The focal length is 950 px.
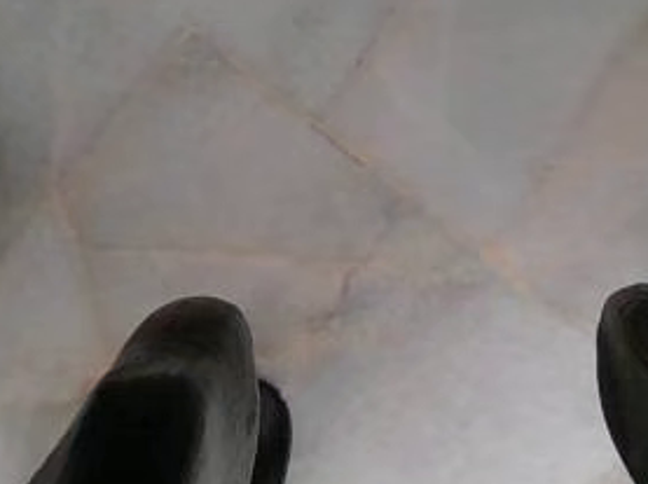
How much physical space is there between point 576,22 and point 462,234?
170 millimetres

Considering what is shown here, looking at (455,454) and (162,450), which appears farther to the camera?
(455,454)

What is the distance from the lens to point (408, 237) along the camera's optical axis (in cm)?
64.2

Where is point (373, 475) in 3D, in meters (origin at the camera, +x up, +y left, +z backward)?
(-0.157, -0.033, -0.632)

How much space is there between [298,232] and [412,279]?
0.08m

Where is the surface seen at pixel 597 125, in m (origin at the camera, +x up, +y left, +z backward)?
(0.081, -0.189, -0.656)

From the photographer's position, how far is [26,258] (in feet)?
2.05

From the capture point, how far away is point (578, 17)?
66.0cm

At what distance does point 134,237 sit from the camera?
2.069 ft

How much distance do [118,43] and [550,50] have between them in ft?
0.97

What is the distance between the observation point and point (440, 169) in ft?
2.12

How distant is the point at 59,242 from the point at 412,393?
0.840 ft

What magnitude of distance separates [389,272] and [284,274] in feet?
0.23

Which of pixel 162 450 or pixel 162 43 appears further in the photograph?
pixel 162 43

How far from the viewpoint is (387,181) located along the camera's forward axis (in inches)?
25.34

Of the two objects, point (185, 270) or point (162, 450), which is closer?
point (162, 450)

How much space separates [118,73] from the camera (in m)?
0.64

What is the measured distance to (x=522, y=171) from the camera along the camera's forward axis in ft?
2.13

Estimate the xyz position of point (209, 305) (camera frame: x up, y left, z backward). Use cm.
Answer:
(-0.7, 1.2, -10.1)

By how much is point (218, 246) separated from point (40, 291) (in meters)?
0.12

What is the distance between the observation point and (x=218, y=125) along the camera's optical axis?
25.15 inches
